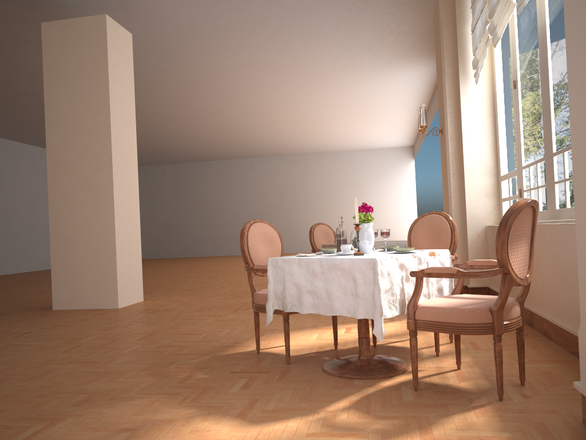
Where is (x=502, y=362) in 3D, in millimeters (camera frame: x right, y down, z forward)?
(965, 628, 2341)

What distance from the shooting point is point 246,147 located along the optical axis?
1846 centimetres

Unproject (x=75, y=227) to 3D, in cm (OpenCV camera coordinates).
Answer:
(-270, 2, 630)

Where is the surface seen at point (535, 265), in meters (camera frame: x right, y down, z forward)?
(1.80, 0.29, 3.77)

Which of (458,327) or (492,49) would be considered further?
(492,49)

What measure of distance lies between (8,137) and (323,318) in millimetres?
13721

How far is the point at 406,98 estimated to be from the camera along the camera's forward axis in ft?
41.2

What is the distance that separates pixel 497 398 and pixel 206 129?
13.6 m

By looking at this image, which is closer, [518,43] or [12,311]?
[518,43]

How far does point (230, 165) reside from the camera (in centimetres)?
2116

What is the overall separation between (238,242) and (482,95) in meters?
16.3

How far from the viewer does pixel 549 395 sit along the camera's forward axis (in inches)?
94.0

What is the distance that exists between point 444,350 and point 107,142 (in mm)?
4744

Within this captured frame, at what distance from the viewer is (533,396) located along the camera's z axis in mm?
2380

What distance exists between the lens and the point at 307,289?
281cm

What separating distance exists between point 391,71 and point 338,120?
4.38m

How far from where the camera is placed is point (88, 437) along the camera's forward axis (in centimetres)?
214

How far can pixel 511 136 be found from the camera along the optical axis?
4.88 meters

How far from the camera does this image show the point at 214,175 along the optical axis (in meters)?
21.3

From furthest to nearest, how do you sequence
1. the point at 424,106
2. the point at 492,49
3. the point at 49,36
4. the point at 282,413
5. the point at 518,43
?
the point at 49,36 → the point at 424,106 → the point at 492,49 → the point at 518,43 → the point at 282,413

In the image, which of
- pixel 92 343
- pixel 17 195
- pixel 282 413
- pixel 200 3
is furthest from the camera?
pixel 17 195

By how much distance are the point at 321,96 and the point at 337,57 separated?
104 inches

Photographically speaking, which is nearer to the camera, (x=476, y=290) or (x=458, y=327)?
(x=458, y=327)
